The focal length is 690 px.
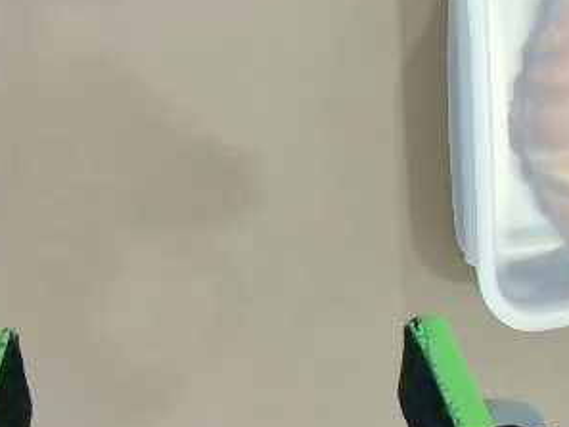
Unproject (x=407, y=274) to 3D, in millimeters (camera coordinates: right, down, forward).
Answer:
(65, 33, 363)

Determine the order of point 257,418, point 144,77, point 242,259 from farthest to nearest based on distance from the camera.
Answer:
point 257,418 > point 242,259 > point 144,77

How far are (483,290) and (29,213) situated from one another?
23.1cm

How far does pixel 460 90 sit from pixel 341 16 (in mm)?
69

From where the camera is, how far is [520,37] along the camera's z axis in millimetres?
333

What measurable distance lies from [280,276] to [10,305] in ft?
0.480

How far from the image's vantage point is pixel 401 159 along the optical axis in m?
0.347

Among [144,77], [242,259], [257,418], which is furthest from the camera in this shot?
[257,418]

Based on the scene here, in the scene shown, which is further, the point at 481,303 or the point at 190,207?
the point at 481,303

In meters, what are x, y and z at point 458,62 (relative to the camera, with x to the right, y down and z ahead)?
(0.086, -0.073, 0.328)

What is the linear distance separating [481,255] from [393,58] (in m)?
0.105

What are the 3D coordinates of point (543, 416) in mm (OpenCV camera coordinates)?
(157, 125, 392)

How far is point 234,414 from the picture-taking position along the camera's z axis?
378 millimetres

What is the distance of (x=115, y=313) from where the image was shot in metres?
0.359

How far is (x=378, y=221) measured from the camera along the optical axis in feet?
1.163

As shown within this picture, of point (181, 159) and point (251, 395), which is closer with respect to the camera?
point (181, 159)

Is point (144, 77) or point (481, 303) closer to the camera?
point (144, 77)

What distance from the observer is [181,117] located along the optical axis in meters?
0.335

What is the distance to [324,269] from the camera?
359 mm

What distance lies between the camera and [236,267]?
0.356 m

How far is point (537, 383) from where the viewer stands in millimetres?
386

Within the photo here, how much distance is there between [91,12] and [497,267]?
247 mm

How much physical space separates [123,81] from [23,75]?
5.1cm
